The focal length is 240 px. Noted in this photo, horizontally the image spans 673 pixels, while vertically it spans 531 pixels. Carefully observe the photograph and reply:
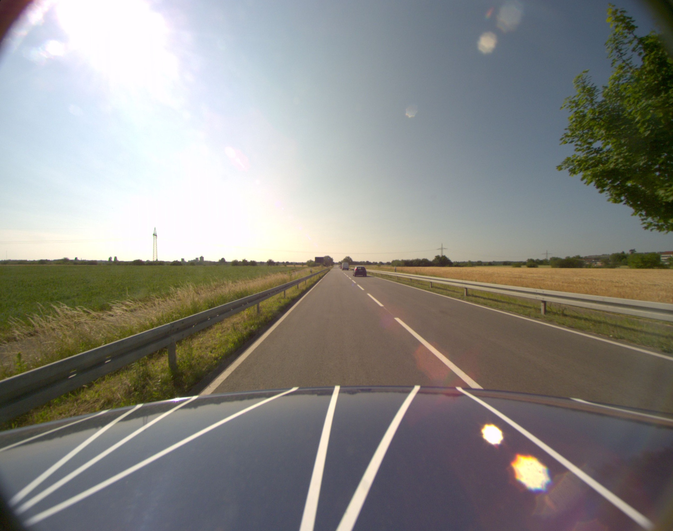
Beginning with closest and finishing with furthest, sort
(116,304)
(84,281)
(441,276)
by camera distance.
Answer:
(116,304), (84,281), (441,276)

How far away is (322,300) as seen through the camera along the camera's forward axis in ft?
37.9

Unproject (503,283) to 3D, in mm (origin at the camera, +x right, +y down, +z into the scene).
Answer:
(15068, 1416, 21467)

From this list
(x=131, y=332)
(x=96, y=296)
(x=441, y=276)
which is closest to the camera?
(x=131, y=332)

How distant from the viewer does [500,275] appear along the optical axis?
93.8 feet

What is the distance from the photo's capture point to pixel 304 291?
15017 mm

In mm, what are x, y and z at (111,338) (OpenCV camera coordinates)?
(-4462, 1380, 4651)

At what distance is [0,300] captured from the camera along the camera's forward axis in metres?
12.6

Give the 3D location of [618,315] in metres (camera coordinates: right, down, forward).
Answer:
(5.66, 0.96, 4.76)

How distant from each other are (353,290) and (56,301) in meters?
16.4

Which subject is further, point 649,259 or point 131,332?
point 649,259

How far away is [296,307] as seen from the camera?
9.74 metres

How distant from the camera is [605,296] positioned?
44.5 feet

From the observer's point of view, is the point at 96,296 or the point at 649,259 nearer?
the point at 96,296

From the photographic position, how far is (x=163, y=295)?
47.8ft

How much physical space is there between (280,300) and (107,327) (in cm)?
661

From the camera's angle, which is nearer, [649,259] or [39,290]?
[39,290]

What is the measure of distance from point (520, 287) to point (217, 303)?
21.0 meters

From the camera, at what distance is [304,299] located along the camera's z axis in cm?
1195

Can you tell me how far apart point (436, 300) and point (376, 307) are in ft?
10.5

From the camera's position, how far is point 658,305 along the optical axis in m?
10.8

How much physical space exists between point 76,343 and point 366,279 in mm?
23966

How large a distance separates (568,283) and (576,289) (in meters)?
4.38
